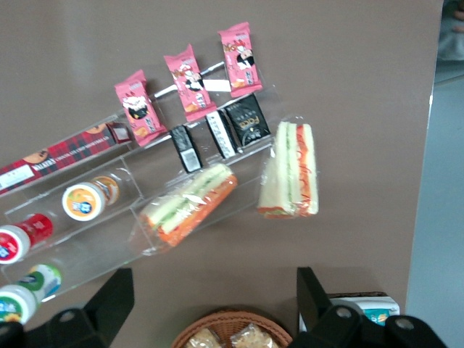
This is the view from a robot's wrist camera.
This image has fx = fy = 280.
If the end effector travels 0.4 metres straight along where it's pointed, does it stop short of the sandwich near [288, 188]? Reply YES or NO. NO
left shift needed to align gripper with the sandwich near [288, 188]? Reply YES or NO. NO
